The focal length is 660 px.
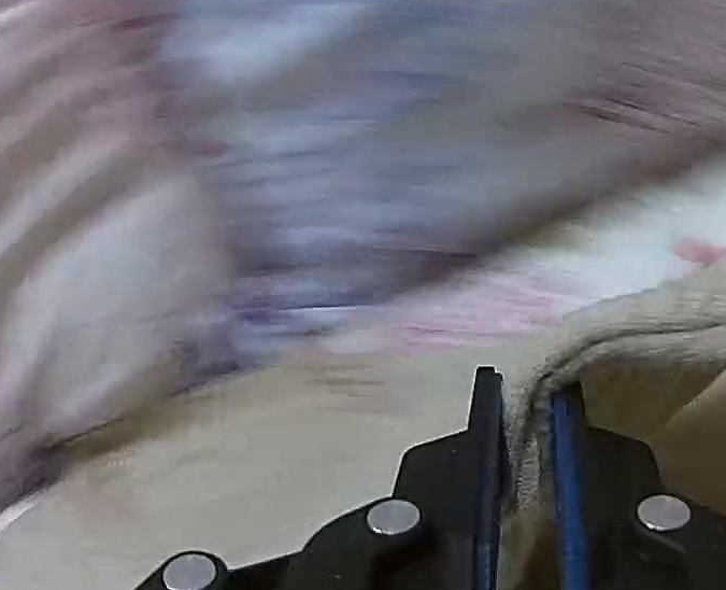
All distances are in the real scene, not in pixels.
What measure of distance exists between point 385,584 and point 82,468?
33.1 centimetres

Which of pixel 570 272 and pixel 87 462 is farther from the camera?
pixel 87 462

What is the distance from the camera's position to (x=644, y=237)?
0.832 feet

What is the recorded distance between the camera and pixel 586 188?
11.50 inches

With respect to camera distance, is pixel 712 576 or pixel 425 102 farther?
pixel 425 102

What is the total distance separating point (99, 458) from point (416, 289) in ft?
0.675

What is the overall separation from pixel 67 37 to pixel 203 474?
0.211 meters

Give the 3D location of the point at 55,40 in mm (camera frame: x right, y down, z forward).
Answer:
(-155, -114, 280)

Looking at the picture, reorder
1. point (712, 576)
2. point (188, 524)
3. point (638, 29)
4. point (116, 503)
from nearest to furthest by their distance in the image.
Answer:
point (712, 576), point (638, 29), point (188, 524), point (116, 503)

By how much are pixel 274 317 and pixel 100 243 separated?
0.095 meters

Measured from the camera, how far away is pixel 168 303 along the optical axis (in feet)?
1.050

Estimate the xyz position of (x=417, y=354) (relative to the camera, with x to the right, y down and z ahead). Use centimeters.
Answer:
(2.2, 2.4, 27.2)

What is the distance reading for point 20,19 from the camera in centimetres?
27.1

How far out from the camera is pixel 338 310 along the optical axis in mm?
315

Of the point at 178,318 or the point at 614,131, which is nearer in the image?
the point at 614,131

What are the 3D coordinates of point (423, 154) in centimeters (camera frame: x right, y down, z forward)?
(2.6, -6.3, 29.1)

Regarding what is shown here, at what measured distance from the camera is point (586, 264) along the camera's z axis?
0.261 metres

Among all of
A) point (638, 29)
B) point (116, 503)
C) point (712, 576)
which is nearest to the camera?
point (712, 576)

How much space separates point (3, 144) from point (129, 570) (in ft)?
0.672

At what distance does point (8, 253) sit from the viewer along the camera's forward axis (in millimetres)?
309

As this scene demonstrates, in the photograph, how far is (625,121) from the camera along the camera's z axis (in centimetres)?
27.8

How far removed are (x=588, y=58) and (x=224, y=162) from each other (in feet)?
0.601

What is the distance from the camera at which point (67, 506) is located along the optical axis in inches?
13.37
